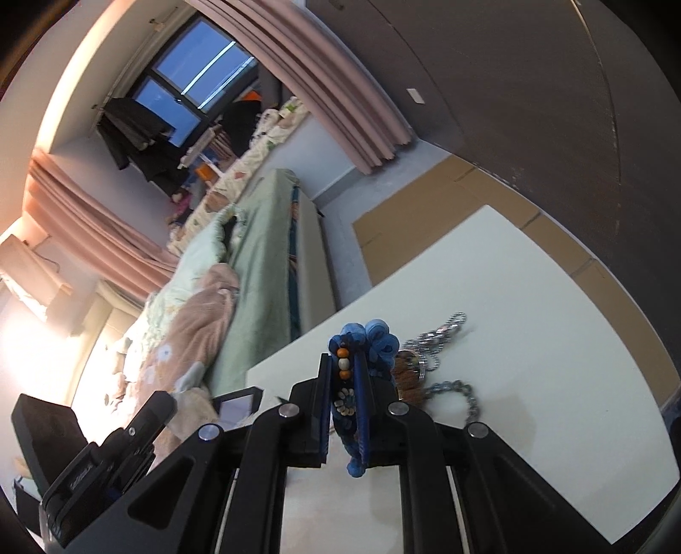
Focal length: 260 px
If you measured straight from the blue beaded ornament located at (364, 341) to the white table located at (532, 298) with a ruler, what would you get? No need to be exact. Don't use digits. one hundred seventy-two millimetres
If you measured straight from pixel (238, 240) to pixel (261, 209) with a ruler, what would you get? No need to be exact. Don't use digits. two hundred millimetres
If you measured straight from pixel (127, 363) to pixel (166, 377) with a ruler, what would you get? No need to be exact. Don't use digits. one thousand eighty-one millimetres
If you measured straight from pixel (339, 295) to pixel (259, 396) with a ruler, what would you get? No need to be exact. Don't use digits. eight hundred seventy-five millimetres
